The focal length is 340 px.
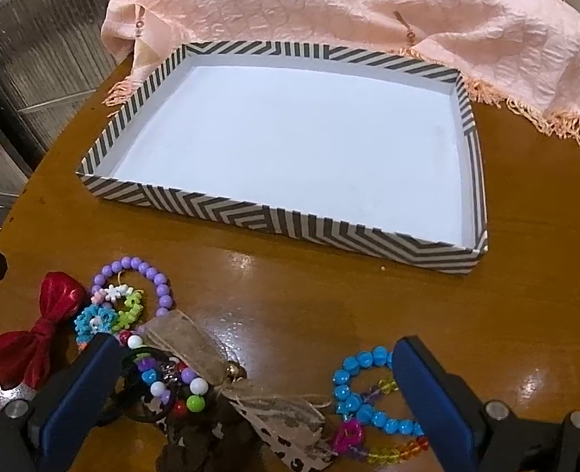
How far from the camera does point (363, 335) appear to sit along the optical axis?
0.205 meters

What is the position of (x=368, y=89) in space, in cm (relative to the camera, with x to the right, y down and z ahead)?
(8.8, -15.8, 33.7)

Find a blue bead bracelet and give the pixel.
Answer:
(371, 396)

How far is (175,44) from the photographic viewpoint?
0.382 metres

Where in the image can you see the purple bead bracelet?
(133, 275)

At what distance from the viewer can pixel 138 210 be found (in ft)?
0.900

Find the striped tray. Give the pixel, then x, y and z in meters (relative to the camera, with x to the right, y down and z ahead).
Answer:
[269, 214], at (-0.014, -0.014, 0.222)

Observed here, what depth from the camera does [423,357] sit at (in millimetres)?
95

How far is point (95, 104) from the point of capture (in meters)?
0.393

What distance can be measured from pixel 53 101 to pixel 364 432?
49.71 inches

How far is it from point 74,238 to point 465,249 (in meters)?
0.315

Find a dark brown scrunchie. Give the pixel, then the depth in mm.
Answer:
(194,462), 145 mm

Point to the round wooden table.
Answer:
[572,282]

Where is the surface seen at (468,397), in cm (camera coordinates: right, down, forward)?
(4.9, 4.2, 7.4)

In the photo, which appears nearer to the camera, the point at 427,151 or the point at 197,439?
the point at 197,439

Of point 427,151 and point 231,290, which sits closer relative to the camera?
point 231,290

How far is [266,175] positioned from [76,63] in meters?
0.909

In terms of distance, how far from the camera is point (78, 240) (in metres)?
0.262

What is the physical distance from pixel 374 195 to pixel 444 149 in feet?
0.307

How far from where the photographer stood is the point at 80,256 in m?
0.252

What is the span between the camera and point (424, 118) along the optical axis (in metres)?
0.308

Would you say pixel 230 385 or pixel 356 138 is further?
pixel 356 138
